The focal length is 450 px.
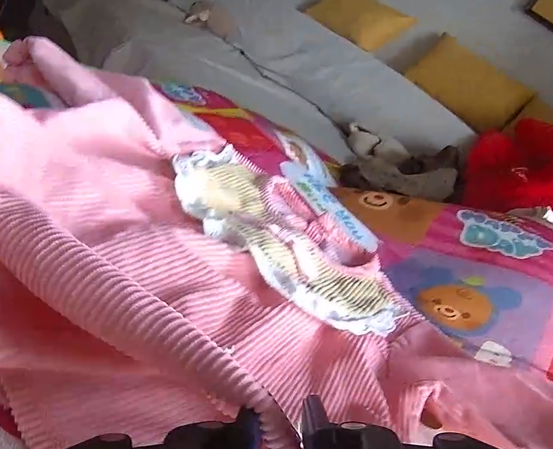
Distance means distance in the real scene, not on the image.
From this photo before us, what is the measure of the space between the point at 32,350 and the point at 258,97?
107.6cm

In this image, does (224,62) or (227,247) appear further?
(224,62)

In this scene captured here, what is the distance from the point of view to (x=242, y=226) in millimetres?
325

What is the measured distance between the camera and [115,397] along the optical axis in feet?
0.47

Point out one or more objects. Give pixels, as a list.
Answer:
- dress (130,265)

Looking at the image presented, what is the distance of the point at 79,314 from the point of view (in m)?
0.12

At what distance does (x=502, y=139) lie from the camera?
1.14m

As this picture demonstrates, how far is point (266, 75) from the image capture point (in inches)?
63.40

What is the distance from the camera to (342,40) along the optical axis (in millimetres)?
1539

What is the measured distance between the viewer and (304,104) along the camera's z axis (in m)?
1.33

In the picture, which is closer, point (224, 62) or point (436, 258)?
point (436, 258)

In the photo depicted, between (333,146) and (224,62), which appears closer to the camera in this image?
(333,146)

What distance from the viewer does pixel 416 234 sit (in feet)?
1.90

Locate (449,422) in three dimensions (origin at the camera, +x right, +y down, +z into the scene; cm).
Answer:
(11.1, 12.2, 25.0)

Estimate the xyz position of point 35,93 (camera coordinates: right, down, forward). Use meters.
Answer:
(-0.225, -0.132, 0.369)

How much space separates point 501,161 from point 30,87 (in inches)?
42.88

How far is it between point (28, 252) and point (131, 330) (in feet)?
0.14

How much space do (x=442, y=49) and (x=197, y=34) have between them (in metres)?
0.84
